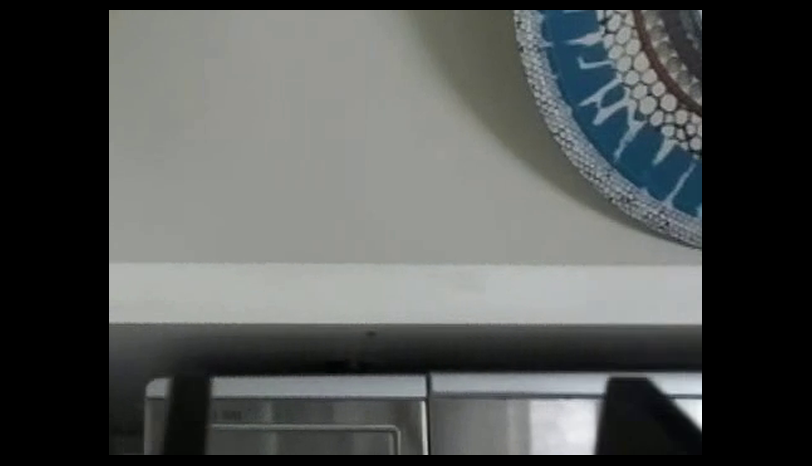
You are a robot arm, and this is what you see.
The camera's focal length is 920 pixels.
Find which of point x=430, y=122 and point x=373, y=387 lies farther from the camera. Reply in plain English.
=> That's point x=430, y=122.
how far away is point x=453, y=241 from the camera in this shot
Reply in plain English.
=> I'd say 28 inches.
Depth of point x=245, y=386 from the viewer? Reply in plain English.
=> Its depth is about 11 inches.
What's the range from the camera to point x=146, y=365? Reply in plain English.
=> About 13 inches.
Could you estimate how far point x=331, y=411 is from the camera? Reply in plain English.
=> Around 11 inches.
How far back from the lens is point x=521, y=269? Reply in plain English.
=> It's roughly 12 inches from the lens.
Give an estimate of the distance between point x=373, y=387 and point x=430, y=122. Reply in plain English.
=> 19 inches
